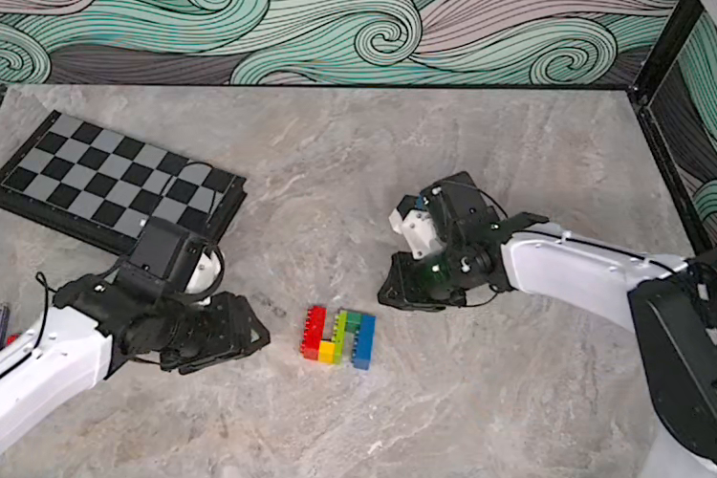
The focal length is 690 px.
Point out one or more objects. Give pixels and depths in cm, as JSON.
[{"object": "black grey chessboard", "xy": [89, 180], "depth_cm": 106.4}]
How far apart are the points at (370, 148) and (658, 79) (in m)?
0.536
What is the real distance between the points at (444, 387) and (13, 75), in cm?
89.9
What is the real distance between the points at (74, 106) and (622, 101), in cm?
96.4
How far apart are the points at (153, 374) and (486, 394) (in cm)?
43.0
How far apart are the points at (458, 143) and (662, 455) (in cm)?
64.3
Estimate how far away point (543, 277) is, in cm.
64.8
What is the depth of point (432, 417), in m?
0.867
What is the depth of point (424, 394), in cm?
88.9
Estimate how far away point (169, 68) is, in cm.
123.9
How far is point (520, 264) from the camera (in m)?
0.669
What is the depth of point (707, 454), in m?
0.492
